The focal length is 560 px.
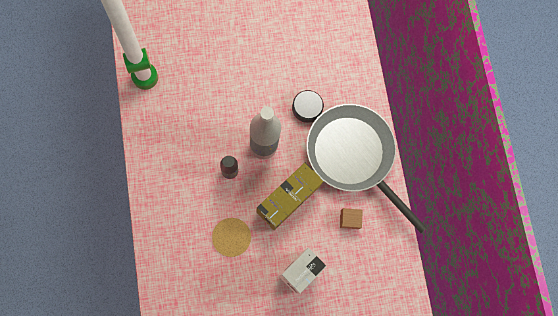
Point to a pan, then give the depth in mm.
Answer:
[355,152], 1539 mm

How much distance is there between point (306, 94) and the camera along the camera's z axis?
5.040 feet

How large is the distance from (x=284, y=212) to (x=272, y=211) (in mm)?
29

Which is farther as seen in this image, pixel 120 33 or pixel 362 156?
pixel 362 156

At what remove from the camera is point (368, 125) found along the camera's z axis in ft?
5.113

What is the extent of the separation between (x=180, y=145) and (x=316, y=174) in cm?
38.0

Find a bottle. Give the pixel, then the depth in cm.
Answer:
[264, 133], 131.8 cm

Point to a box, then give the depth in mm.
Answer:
[289,196], 1410 mm

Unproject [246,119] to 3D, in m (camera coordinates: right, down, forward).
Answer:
(-0.089, -0.106, 1.548)

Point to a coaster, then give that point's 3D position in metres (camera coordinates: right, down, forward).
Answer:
(231, 237), at (-0.125, 0.207, 1.471)

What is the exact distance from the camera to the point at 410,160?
7.147ft

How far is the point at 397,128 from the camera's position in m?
2.279

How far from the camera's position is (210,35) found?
1.597m

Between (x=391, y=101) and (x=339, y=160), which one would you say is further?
(x=391, y=101)

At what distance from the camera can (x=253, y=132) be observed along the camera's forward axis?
1.339m

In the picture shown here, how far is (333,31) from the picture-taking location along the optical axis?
162.0 cm

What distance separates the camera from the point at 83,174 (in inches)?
91.10

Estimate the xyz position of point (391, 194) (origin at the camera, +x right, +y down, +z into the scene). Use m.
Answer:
(0.292, 0.095, 1.469)

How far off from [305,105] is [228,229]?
0.393m

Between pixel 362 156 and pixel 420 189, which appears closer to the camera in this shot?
pixel 362 156

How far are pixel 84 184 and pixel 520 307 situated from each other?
1.677 m
